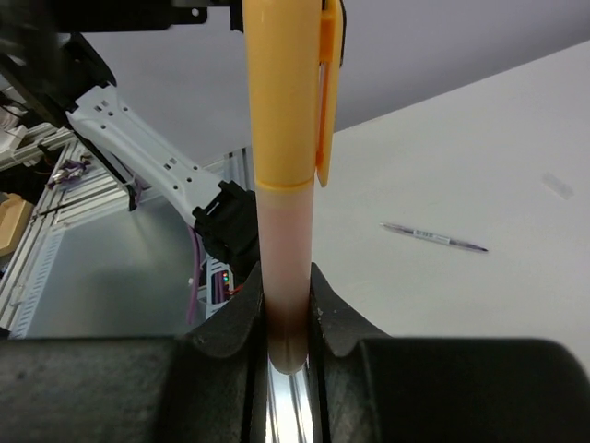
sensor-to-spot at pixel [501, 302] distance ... 40.7 centimeters
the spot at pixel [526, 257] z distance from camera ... 43.0 centimeters
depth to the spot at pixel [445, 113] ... 63.8 centimeters
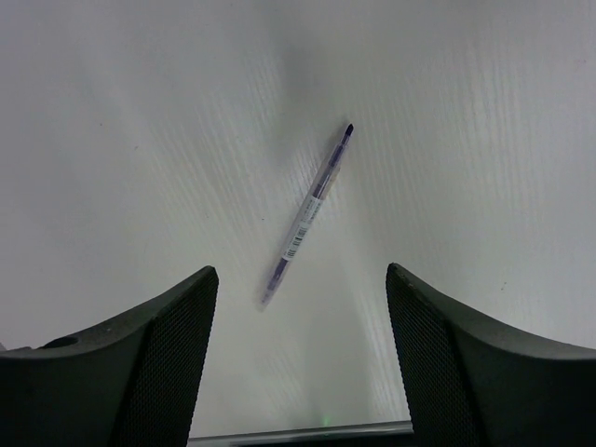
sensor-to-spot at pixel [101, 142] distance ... 22.6 centimeters
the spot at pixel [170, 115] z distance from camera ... 21.3 centimeters
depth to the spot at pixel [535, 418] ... 5.6 centimeters
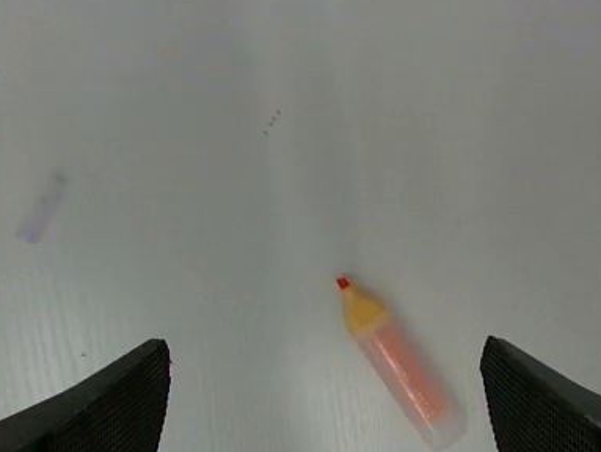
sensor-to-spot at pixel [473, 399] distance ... 31.6 centimeters
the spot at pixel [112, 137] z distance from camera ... 31.3 centimeters
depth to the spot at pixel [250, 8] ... 31.9 centimeters
